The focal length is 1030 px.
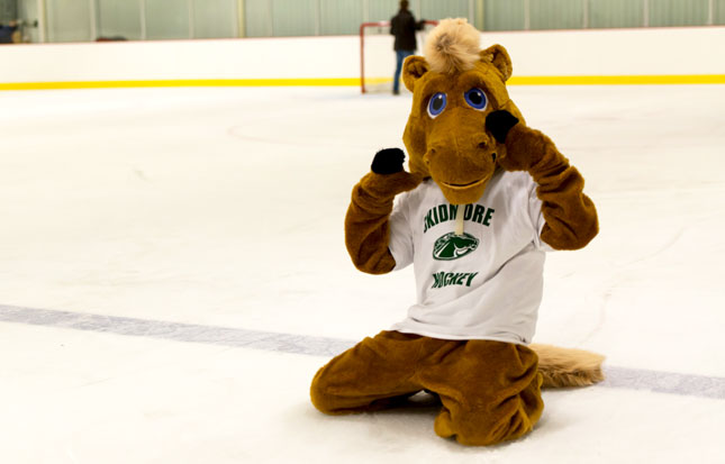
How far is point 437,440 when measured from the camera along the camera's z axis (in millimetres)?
2270

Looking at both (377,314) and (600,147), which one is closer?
(377,314)

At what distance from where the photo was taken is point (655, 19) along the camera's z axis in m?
18.1

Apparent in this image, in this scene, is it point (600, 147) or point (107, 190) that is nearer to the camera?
point (107, 190)

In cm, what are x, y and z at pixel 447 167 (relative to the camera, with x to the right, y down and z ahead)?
(18, -14, 224)

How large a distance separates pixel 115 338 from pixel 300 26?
18.1m

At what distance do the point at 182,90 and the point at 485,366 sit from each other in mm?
18041

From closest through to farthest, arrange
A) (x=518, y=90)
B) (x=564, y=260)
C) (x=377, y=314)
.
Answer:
(x=377, y=314) → (x=564, y=260) → (x=518, y=90)

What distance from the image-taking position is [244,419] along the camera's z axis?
2.46 m

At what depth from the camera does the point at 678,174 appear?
260 inches

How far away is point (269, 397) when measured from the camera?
261cm

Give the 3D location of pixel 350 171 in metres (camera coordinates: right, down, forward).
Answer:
(-0.09, -0.43, 7.38)

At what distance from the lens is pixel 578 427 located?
233 cm

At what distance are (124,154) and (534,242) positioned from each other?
6982 millimetres

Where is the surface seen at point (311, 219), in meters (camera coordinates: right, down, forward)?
(-0.27, -0.07, 5.43)

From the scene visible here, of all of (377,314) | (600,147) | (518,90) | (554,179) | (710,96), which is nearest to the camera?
(554,179)

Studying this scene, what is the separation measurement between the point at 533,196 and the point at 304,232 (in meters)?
2.82

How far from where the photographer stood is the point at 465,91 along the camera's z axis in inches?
92.4

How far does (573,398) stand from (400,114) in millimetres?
10442

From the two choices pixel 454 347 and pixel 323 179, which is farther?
pixel 323 179

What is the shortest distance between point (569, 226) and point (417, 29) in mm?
14880

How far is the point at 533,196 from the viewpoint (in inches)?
92.4

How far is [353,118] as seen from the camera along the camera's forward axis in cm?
1229
